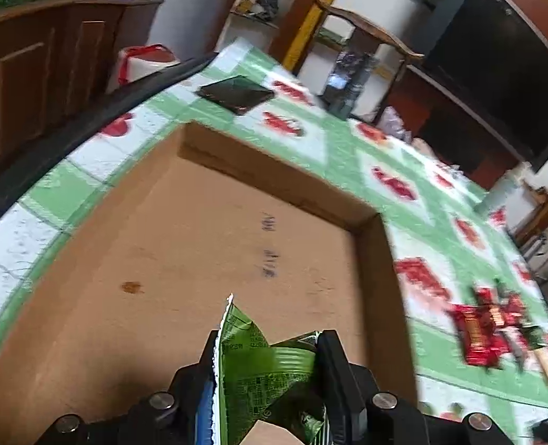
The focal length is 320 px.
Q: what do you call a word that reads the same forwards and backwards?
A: a palindrome
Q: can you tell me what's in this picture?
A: a black gripper holds a crumpled green packet over an open brown box on a table with a green and white cloth, with some red packets and other items around it.
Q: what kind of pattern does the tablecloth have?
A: it has green and white checks with red designs scattered over it.
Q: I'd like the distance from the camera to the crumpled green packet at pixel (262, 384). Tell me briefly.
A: Roughly 90 mm.
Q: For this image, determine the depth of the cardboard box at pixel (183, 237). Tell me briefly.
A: It's 220 mm away.
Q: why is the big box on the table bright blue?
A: it's not blue, it's brown
